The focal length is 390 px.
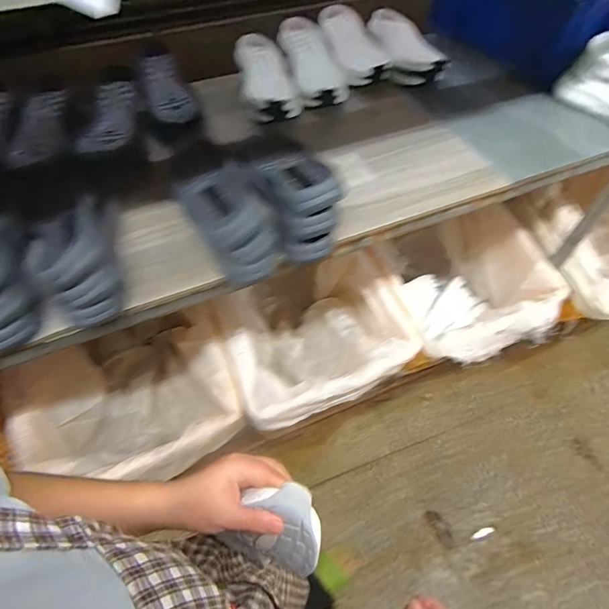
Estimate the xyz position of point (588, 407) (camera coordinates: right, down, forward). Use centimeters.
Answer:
(104.4, 37.8, 143.7)

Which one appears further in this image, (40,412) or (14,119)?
(40,412)

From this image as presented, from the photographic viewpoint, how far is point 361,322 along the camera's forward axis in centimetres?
113.8

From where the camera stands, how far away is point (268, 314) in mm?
1478

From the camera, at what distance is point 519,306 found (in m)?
1.07

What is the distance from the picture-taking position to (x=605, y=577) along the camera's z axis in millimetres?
1131

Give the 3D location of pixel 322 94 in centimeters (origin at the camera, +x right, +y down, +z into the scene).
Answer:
(3.7, -44.1, 82.4)

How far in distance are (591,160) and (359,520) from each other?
1148mm

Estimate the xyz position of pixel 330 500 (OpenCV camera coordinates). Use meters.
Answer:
(0.084, 0.641, 1.279)

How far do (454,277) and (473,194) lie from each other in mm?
788

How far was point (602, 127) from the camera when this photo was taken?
2.668 feet

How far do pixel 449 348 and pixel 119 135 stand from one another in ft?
3.05

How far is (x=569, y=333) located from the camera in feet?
4.04

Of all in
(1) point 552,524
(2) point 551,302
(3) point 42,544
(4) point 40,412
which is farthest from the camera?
(1) point 552,524

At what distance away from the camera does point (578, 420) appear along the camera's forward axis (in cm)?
140.9

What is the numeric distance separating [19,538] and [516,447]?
59.25 inches

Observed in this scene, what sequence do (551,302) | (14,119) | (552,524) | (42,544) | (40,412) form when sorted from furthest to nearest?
(552,524) > (551,302) > (40,412) > (14,119) > (42,544)

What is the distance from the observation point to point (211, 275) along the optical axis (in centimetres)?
60.1

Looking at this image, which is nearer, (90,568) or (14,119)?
(90,568)

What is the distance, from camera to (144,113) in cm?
85.4

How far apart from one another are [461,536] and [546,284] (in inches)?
31.74

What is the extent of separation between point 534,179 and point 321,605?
1.07 metres

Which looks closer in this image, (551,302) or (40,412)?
(40,412)
